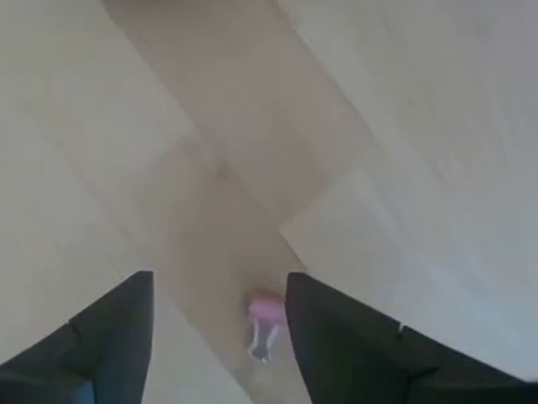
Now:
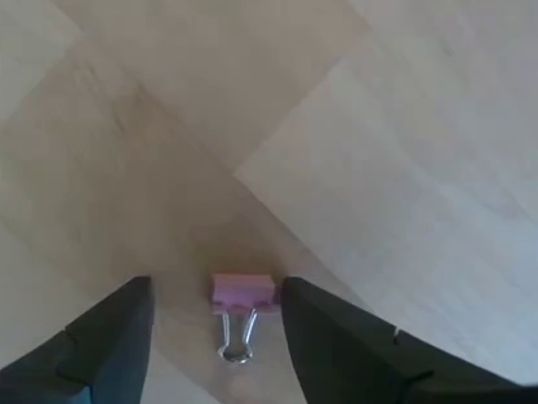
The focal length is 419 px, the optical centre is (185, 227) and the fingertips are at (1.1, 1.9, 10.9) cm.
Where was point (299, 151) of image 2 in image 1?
[324, 223]
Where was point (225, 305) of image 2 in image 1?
[256, 315]
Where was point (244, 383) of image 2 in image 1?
[262, 377]
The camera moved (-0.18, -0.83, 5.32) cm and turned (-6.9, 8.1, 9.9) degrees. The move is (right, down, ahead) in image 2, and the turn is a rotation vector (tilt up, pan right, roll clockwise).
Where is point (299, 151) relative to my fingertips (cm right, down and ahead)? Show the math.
Match in image 1: (324, 223)
Lens distortion: small
Corrected for the turn = (324, 223) rotated by (6.9, -8.1, -9.9) degrees = (255, 155)
Parallax in x = 255 - 299 = -44 px
Pixels from centre = 255 - 185 = 70 px
Depth = (focal length * move right - pixels from centre * move ahead) / parallax = (419 * (-0.18) - 70 * 5.32) / (-44) = (-75.42 - 372.4) / (-44) = -447.82 / (-44) = 10.2 cm
Right of the camera = (x - centre x) * depth / focal length = (299 - 185) * 10.2 / 419 = 2.8 cm
Down from the camera = (y - centre y) * depth / focal length = (151 - 227) * 10.2 / 419 = -1.9 cm
Offset = (right, down, depth) - fingertips = (2.8, -1.9, 10.2) - (1.1, 1.9, 10.9) = (1.7, -3.8, -0.7) cm
Between the fingers? no
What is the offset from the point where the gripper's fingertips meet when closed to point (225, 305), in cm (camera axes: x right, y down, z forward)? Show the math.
Match in image 1: (256, 315)
Lens distortion: small
Corrected for the turn = (256, 315) rotated by (6.9, -8.1, -9.9) degrees = (205, 255)
Parallax in y = 255 - 305 = -50 px
Pixels from centre = 255 - 227 = 28 px
Depth = (focal length * move down - pixels from centre * move ahead) / parallax = (419 * (-0.83) - 28 * 5.32) / (-50) = (-347.77 - 148.96) / (-50) = -496.73 / (-50) = 9.9 cm
Right of the camera = (x - centre x) * depth / focal length = (225 - 185) * 9.9 / 419 = 0.9 cm
Down from the camera = (y - centre y) * depth / focal length = (305 - 227) * 9.9 / 419 = 1.8 cm
Offset = (right, down, depth) - fingertips = (0.9, 1.8, 9.9) - (1.1, 1.9, 10.9) = (-0.2, -0.1, -1.0) cm
Between the fingers? yes
